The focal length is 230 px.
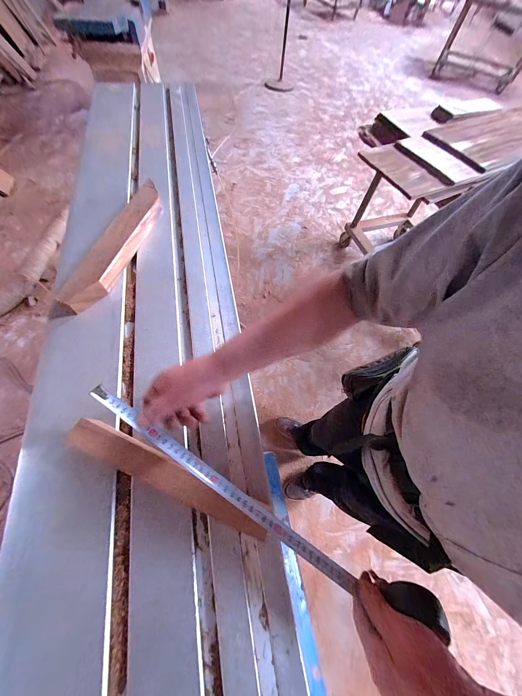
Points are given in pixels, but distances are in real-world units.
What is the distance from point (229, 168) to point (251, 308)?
5.131ft

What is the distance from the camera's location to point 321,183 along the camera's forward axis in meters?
2.155

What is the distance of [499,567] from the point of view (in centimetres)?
18.1

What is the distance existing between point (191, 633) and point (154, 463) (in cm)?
21.3

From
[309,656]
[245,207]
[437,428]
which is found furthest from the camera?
[245,207]

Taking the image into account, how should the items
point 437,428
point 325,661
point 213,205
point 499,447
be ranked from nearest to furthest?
point 499,447 < point 437,428 < point 213,205 < point 325,661

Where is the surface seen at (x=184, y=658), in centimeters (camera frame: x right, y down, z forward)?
(-9.5, 38.3, 28.1)

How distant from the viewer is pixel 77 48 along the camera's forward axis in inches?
63.36

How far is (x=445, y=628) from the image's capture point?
23.9 centimetres

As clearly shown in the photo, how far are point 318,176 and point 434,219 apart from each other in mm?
2483

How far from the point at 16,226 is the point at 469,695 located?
260.8 centimetres

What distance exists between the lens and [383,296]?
27.2 cm

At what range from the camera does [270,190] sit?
2.040 metres

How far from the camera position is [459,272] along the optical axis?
20.0 centimetres

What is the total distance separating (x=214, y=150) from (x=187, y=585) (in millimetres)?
2836

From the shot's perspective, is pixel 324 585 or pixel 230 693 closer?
pixel 230 693

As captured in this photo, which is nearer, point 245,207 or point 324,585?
point 324,585

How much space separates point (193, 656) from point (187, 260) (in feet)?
2.163

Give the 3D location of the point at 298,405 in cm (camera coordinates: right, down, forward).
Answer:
(21.3, 32.0, 127.5)

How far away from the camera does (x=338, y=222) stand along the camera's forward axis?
1910mm

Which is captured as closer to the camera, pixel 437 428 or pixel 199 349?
pixel 437 428

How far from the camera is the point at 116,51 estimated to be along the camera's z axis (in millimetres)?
1653

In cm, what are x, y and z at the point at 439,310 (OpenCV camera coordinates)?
(17.8, -3.8, 22.7)
